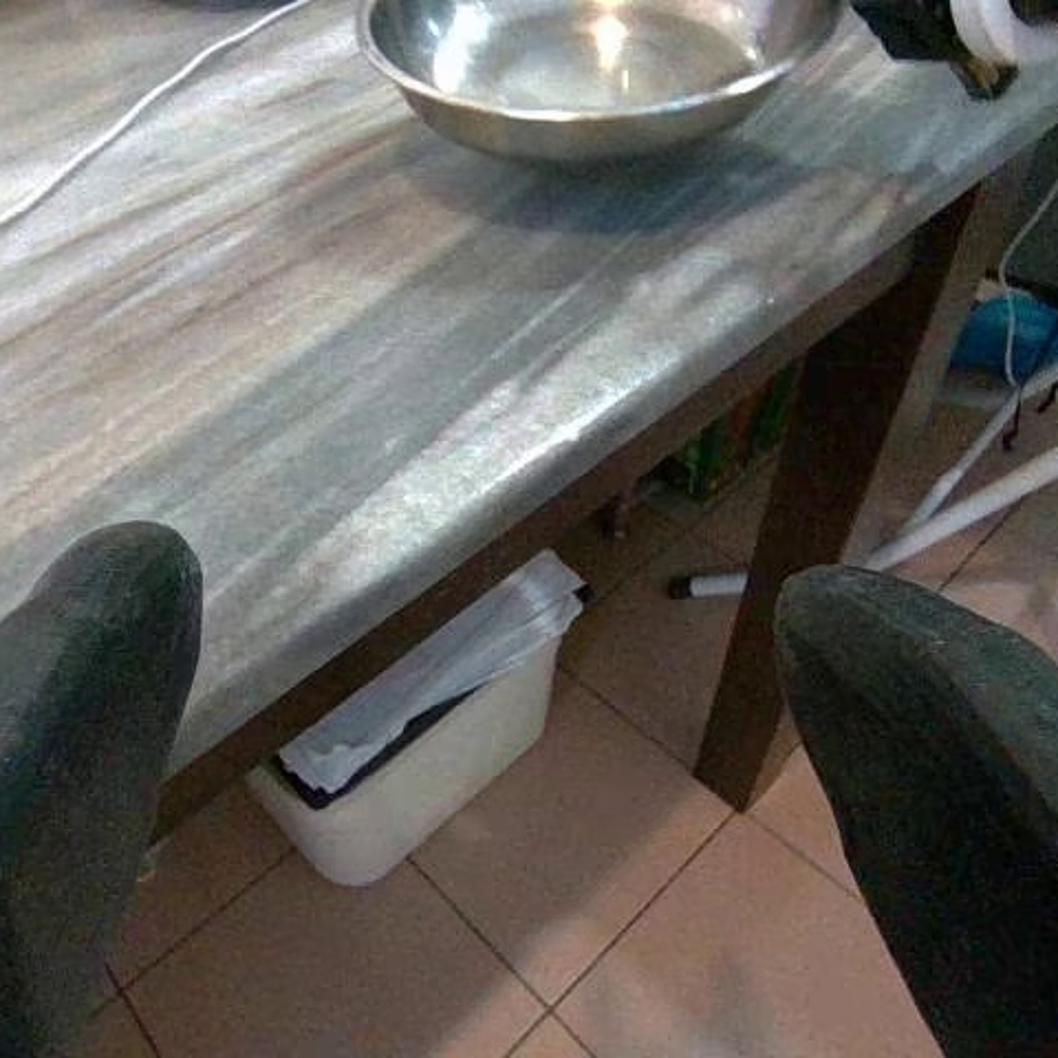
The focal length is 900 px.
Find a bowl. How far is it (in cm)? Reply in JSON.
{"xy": [596, 65], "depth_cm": 34.0}
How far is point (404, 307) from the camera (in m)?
0.26
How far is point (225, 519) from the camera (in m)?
0.21
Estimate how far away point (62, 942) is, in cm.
6.8
